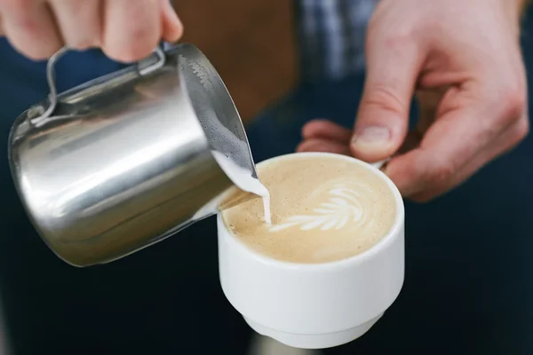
Input: Depth-wise, how much farther is the point at (x=458, y=97) than the white ceramic cup @ (x=314, y=286)? Use a full sentence.
Output: From the viewpoint, the point at (x=458, y=97) is farther than the white ceramic cup @ (x=314, y=286) by approximately 151 millimetres.
Input: Which is nearer to the camera, would you say: the point at (x=473, y=254) or the point at (x=67, y=154)? Use a full sentence.
Output: The point at (x=473, y=254) and the point at (x=67, y=154) differ in depth, and the closer of them is the point at (x=67, y=154).
Input: In this picture, how far from the camera is the stainless steel milk pitcher? Use a full sentence.
Output: The stainless steel milk pitcher sits 426 millimetres from the camera.
Input: Quick one: depth of the point at (x=242, y=218)? Use a full sentence.
Output: The camera is separated from the point at (x=242, y=218) by 488 millimetres.
Input: Now find how far the white ceramic cup @ (x=314, y=286) is from the stainless steel milk pitcher @ (x=128, y=156). Use a full sentence.
Output: A string stretched from the stainless steel milk pitcher @ (x=128, y=156) to the white ceramic cup @ (x=314, y=286) would measure 103 millimetres.
